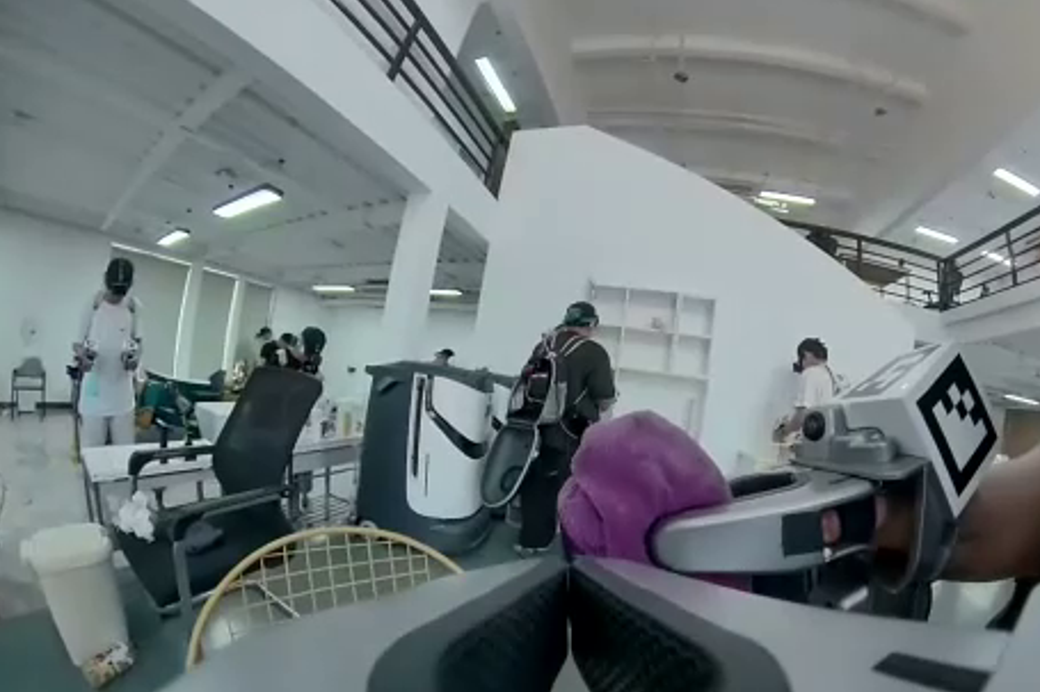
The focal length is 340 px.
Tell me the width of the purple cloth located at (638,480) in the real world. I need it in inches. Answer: 2.1 in
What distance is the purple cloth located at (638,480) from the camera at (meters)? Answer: 0.154 m
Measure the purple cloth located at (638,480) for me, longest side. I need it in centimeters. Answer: 7.9 cm
